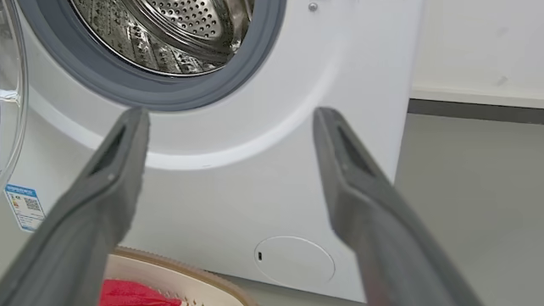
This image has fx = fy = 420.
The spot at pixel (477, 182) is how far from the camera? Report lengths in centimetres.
Close to 91.0 cm.
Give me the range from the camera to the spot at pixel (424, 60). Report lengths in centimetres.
Roughly 101.6 cm.
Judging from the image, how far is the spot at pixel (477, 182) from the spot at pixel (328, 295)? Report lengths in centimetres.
43.7 cm
